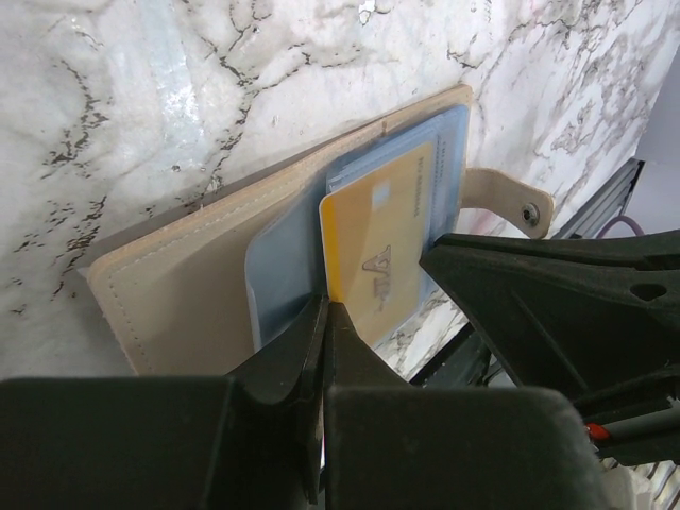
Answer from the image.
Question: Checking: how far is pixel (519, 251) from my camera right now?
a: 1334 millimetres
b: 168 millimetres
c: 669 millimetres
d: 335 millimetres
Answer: b

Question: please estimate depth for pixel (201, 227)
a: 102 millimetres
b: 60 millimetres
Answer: a

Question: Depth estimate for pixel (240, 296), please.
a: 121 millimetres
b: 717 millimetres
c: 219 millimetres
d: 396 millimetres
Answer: a

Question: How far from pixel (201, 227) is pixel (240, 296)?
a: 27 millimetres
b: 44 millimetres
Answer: a

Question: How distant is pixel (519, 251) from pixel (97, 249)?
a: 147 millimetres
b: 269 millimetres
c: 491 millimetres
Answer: a

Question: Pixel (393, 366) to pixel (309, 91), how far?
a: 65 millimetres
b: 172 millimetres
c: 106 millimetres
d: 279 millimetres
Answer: b

